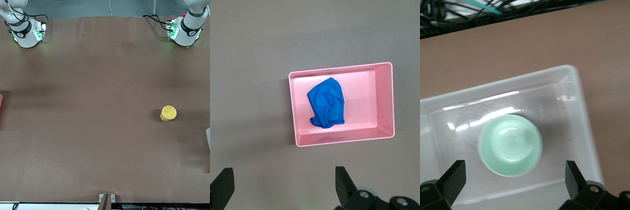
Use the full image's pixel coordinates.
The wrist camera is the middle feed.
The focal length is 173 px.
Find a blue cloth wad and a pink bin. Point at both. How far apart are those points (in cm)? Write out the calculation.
Blue cloth wad: at (327, 103), depth ≈ 61.7 cm
Pink bin: at (386, 102), depth ≈ 56.8 cm
Gap in the image plane ≈ 18.8 cm
Depth gap = 61.7 - 56.8 = 4.9 cm
Distance = √(gap in the image plane² + depth gap²) = √(18.8² + 4.9²) = 19.4 cm
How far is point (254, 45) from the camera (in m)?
0.613
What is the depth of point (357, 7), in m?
0.592
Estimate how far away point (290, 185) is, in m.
0.676
